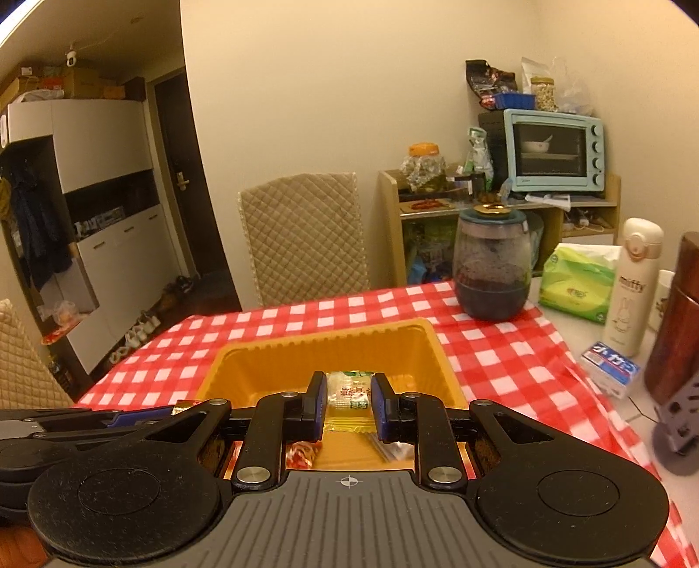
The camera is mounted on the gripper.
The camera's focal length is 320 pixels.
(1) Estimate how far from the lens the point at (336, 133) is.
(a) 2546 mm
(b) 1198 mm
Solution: (b)
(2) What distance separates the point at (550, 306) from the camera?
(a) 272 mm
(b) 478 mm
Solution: (b)
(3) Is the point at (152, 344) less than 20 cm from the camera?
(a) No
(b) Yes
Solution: (a)
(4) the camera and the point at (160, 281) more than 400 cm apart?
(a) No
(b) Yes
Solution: (a)
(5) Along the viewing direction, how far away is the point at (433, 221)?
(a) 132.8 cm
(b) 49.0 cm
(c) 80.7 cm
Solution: (a)
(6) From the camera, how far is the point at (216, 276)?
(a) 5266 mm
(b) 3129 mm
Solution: (b)
